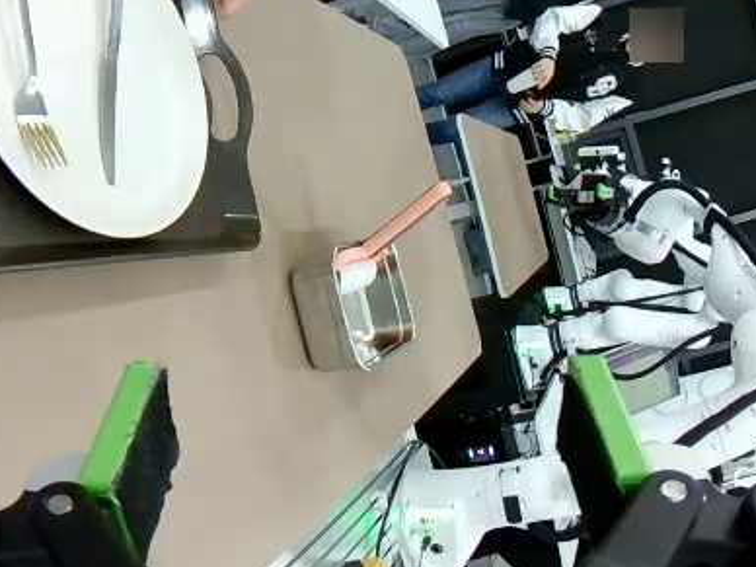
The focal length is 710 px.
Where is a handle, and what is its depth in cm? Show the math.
Pixel: (375, 246)
Edge pixels: (364, 254), (447, 185)
Size in pixels = sqrt((447 - 364)^2 + (254 - 185)^2) = 108 px
True size: about 10.8 cm
Distance = focal length * true size / size in pixels = 710 * 10.8 / 108 = 71.0 cm
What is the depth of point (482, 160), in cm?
230.6
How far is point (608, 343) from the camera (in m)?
2.078
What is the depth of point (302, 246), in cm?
72.7
